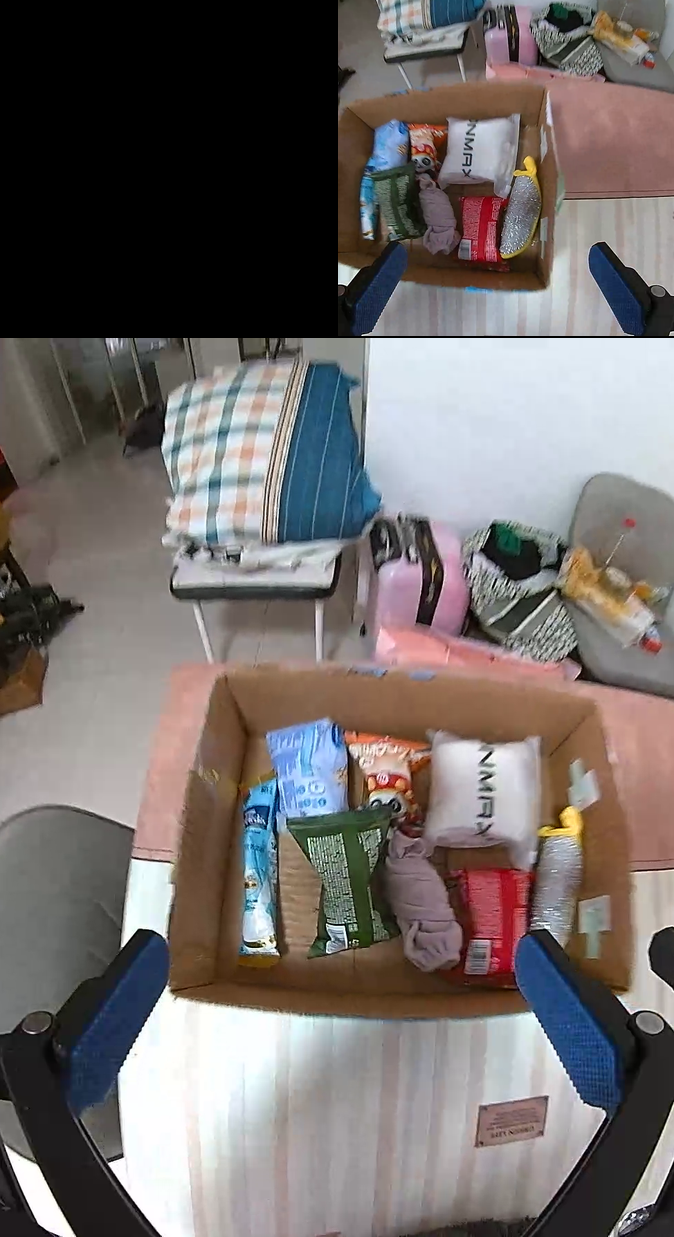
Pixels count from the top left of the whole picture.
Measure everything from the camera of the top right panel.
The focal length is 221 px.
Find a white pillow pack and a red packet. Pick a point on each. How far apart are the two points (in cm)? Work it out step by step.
White pillow pack: pixel (480, 152), depth ~ 29.4 cm
Red packet: pixel (480, 227), depth ~ 28.8 cm
Difference across the image ~ 10.0 cm
Depth difference = 29.4 - 28.8 = 0.6 cm
Straight-line distance = sqrt(difference across the image**2 + depth difference**2) = sqrt(10.0**2 + 0.6**2) = 10.0 cm
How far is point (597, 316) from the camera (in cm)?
27.7
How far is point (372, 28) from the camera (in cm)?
164.7
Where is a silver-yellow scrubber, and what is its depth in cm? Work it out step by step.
Position in the image: (522, 213)
Edge pixels: (512, 257), (535, 161)
Apparent span = sqrt((535 - 512)**2 + (257 - 161)**2) = 99 px
Actual span ~ 13.0 cm
Depth = focal length * actual span / apparent span = 221 * 13.0 / 99 = 29.0 cm
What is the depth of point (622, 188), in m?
0.327
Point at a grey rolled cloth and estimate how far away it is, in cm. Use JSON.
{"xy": [438, 220], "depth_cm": 29.8}
